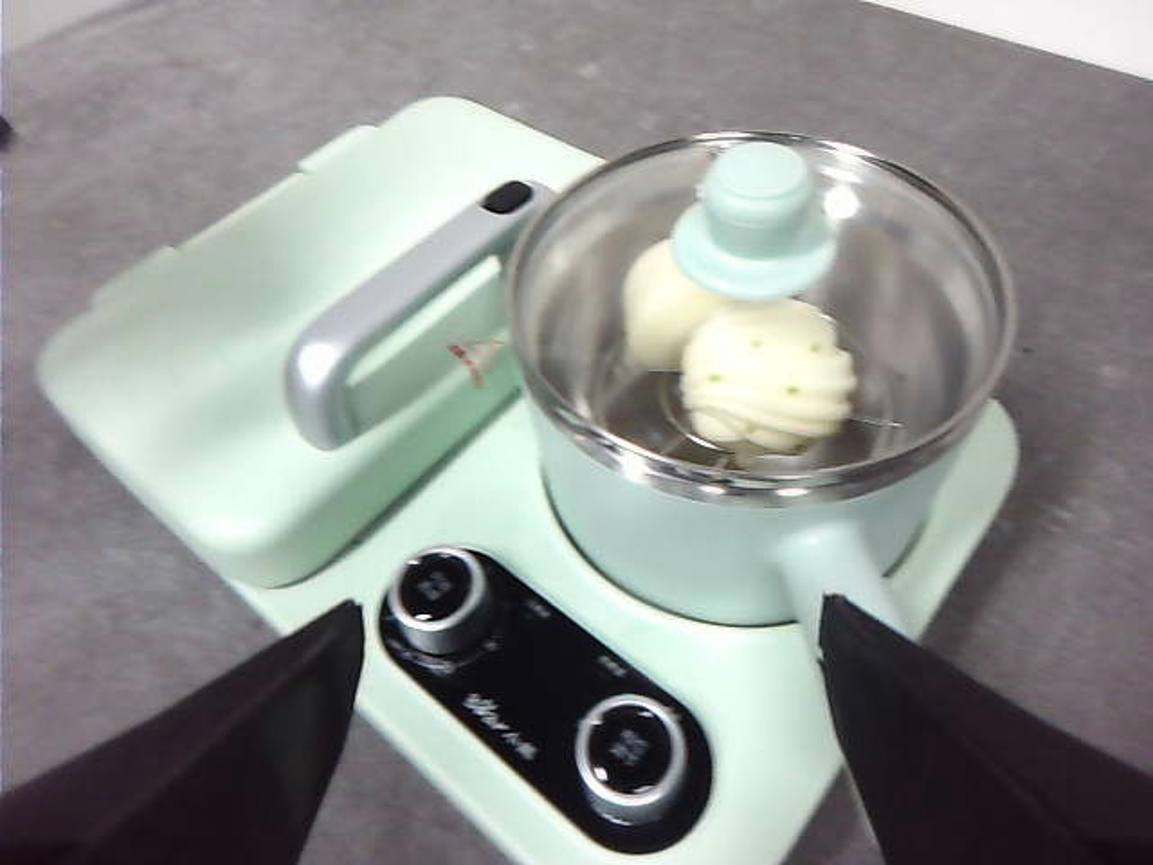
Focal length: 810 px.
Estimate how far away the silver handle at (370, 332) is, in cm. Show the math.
Physical span ≈ 11.5 cm
Edge pixels: (296, 424), (481, 196)
Span in pixels = √((481 − 296)² + (424 − 196)²) = 294 px
Depth = focal length × physical span ÷ span in pixels = 810 × 11.5 ÷ 294 = 31.7 cm
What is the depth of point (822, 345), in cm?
26.3
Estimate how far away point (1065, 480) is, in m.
0.381
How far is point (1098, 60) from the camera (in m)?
0.589
